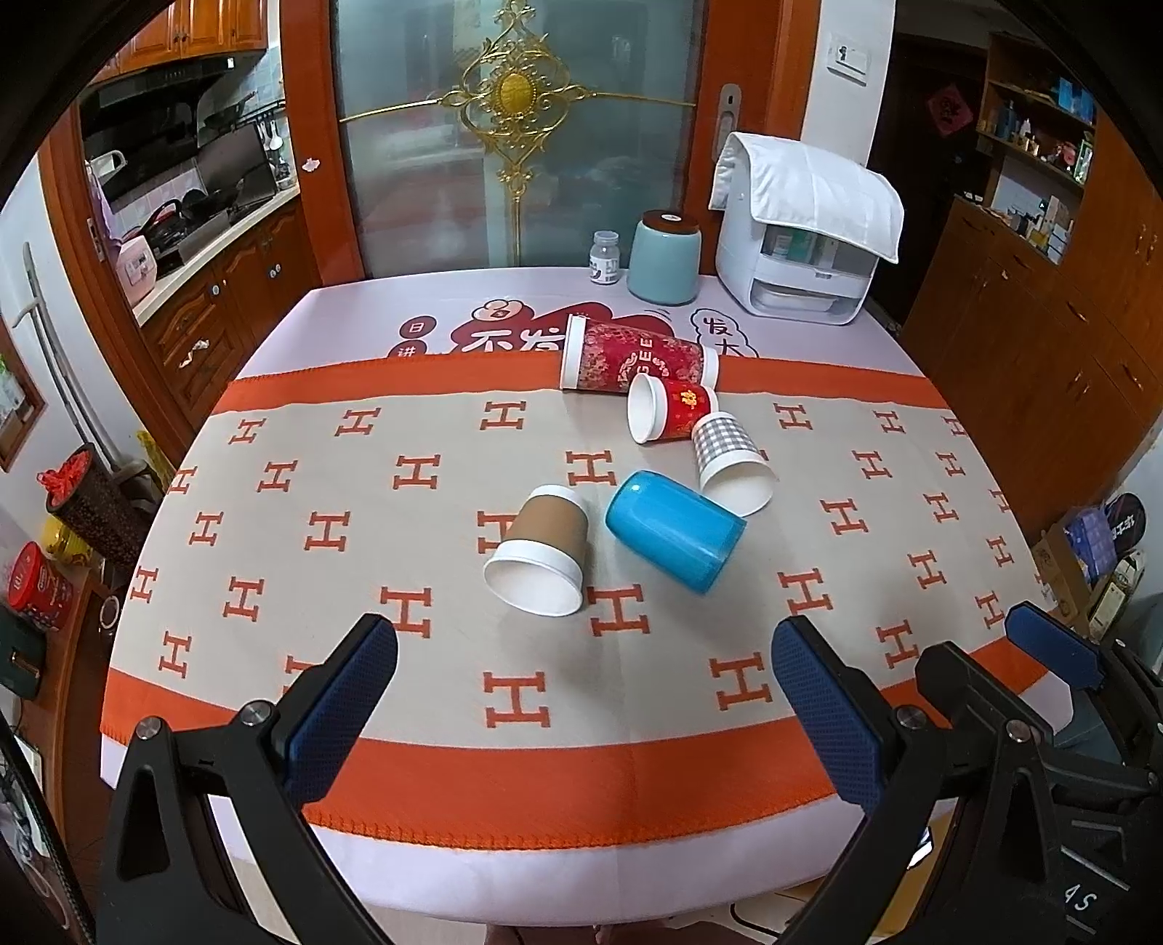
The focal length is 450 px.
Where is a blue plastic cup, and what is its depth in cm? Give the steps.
Pixel: (671, 531)
Endpoints: (616, 494), (727, 561)
Apparent size = sqrt((727 - 616)^2 + (561 - 494)^2) = 130 px
Physical size: about 10.5 cm
Distance from the camera = focal length * physical size / apparent size = 450 * 10.5 / 130 = 36.3 cm
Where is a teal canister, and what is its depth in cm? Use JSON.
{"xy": [665, 255], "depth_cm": 60.6}
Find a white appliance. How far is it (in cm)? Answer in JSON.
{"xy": [799, 240], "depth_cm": 58.0}
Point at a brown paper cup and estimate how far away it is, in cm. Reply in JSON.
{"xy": [541, 548], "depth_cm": 31.6}
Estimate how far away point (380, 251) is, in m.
0.727
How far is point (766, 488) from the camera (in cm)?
40.1
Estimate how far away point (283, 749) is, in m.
0.060
